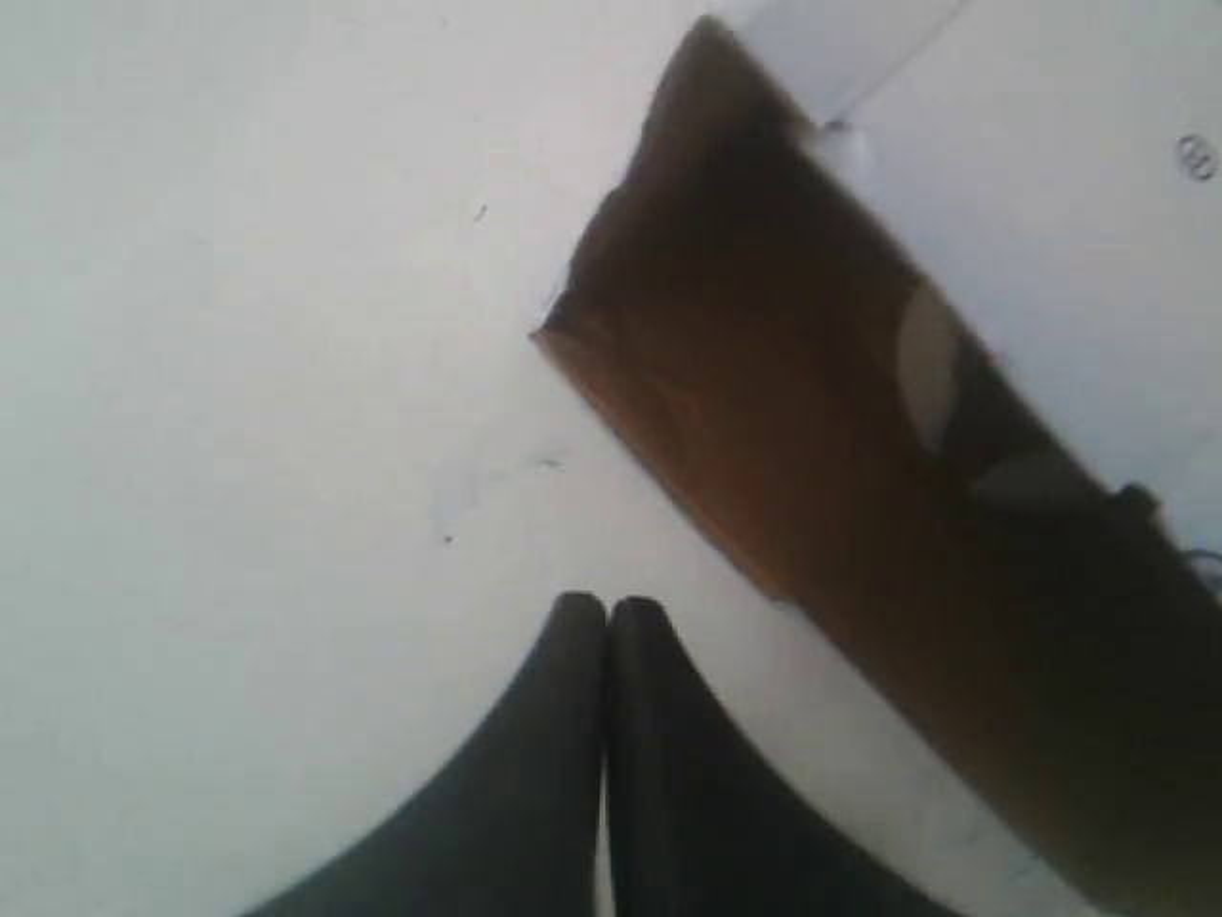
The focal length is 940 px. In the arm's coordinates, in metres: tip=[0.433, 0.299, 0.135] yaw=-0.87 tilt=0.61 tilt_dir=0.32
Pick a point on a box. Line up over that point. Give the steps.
Box: pixel (812, 390)
Where the gripper would land: (472, 640)
Offset right in the image ≈ 0.095 m
Offset up in the image ≈ 0.071 m
Image right, in the arm's axes = (cos(yaw), sin(yaw)) = (cos(-0.87), sin(-0.87)) = (0.645, -0.764)
Image up, in the arm's axes = (-sin(yaw), cos(yaw)) = (0.764, 0.645)
Move = offset right × image right + offset up × image up = 0.095 × (0.645, -0.764) + 0.071 × (0.764, 0.645) = (0.116, -0.027) m
Goal = tip + move = (0.433, 0.299) + (0.116, -0.027) = (0.549, 0.272) m
Length of the move = √(0.116² + (-0.027)²) = 0.119 m
Lined up before moving (within 0.02 m)? 0.119 ≥ 0.02, so no
